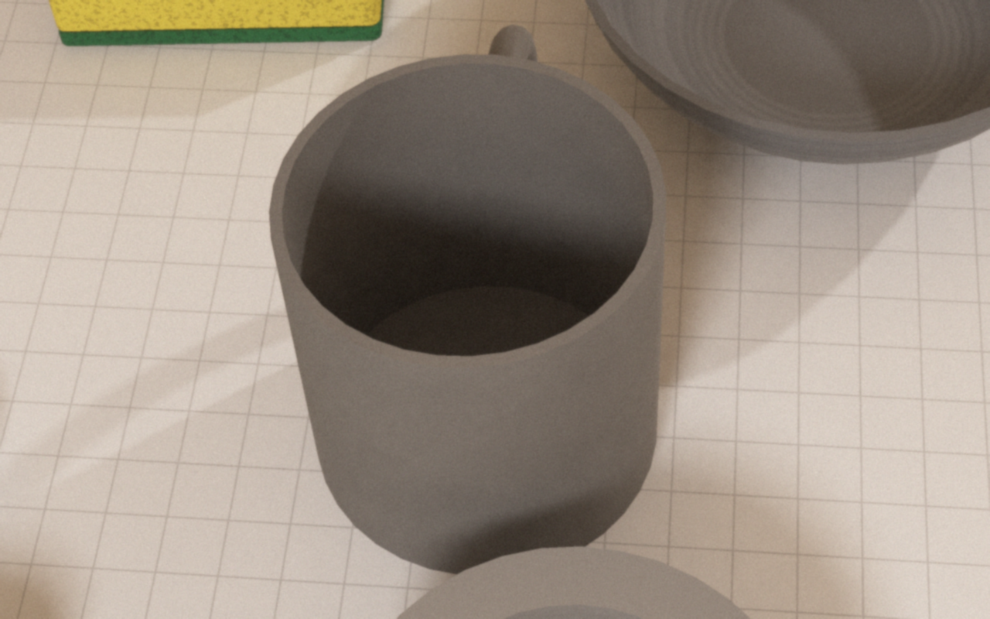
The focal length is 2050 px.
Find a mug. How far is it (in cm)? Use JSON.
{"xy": [475, 265], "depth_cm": 56.4}
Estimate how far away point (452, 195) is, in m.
0.538
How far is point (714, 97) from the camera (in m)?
0.604
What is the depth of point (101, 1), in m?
0.619
